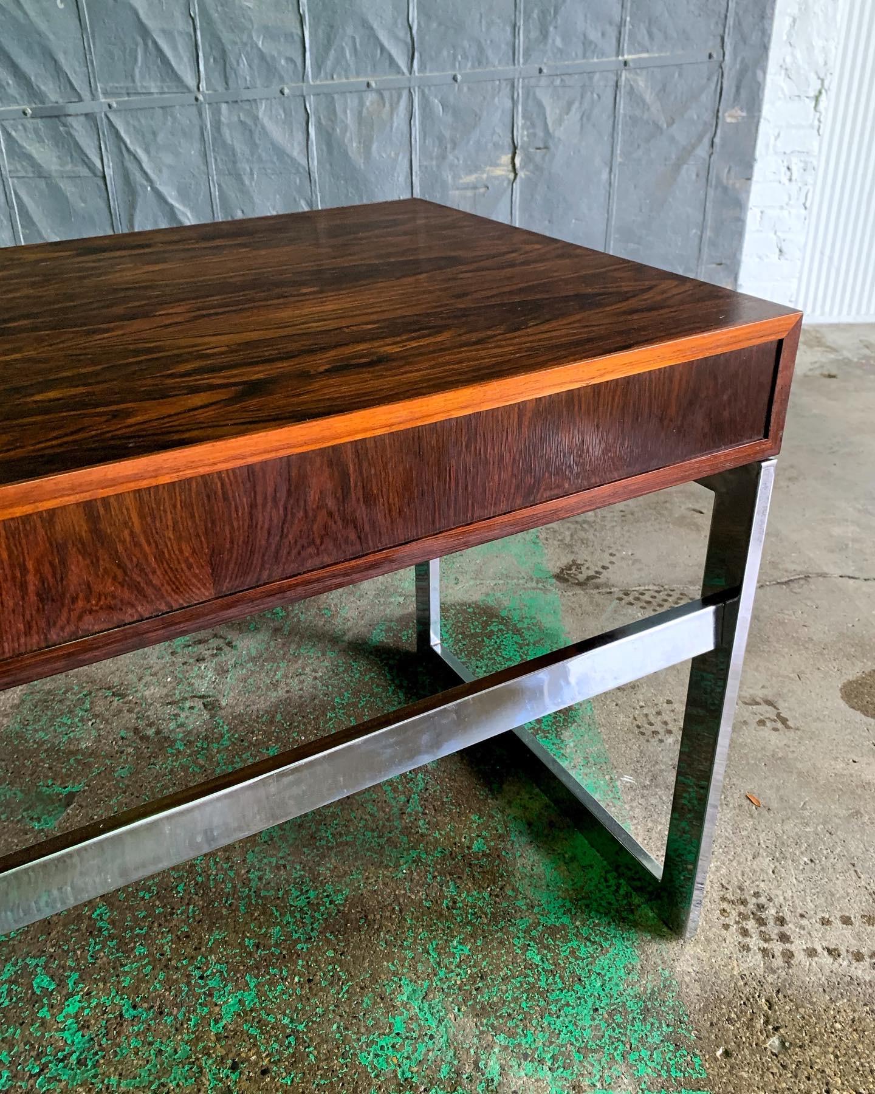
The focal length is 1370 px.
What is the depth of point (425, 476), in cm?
122.5
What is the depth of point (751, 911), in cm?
160.2
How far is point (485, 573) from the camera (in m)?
2.19
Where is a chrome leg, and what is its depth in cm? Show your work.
Location: (699, 709)
Edge pixels: (634, 883), (719, 476)
Apparent size = sqrt((719 - 634)**2 + (883 - 476)**2) = 416 px
Actual size ~ 45.0 cm
Distance = focal length * actual size / apparent size = 1370 * 45.0 / 416 = 148.2 cm
